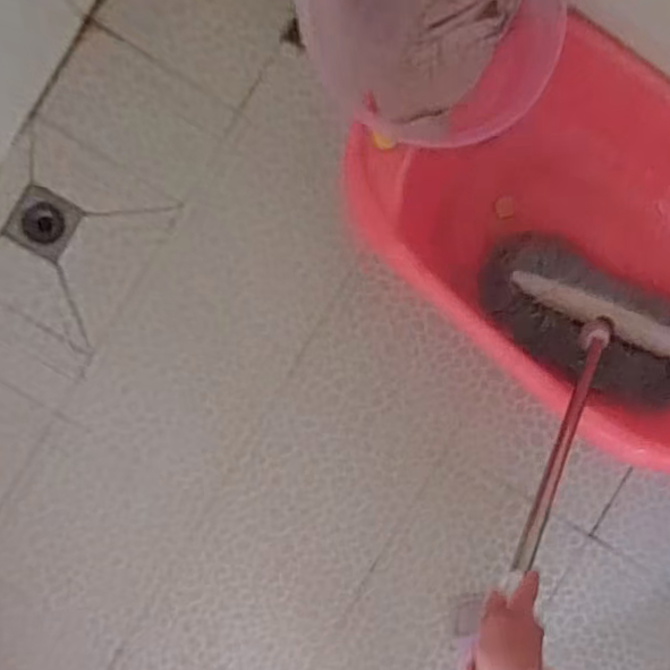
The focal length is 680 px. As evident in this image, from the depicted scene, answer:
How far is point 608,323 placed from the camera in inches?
41.52

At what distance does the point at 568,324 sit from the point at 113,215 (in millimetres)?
825

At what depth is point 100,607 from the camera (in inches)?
49.29

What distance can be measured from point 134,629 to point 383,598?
44.2 cm

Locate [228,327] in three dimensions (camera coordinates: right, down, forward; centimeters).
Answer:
(-17.8, -0.2, 130.8)

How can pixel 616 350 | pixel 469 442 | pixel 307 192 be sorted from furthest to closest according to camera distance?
pixel 307 192, pixel 469 442, pixel 616 350

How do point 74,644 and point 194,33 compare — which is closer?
point 74,644

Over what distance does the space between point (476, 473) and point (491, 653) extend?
2.267 ft

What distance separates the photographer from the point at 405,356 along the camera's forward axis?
123.9cm

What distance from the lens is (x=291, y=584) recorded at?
120.4 centimetres

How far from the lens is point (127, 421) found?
1313 millimetres

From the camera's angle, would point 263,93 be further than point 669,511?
Yes

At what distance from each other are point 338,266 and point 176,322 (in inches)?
12.07

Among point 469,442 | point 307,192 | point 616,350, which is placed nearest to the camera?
point 616,350

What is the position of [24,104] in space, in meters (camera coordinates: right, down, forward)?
(-0.499, -0.363, 1.397)

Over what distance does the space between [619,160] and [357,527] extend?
0.755 meters

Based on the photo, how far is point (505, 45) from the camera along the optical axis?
1019 millimetres

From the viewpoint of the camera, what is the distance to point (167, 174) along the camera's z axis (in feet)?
4.559

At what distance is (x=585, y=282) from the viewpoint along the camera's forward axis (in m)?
1.148

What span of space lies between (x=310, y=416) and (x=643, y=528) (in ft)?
2.097

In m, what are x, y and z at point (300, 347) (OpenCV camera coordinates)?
(-0.053, 0.031, 1.275)

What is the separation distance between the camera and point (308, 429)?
1.249 meters
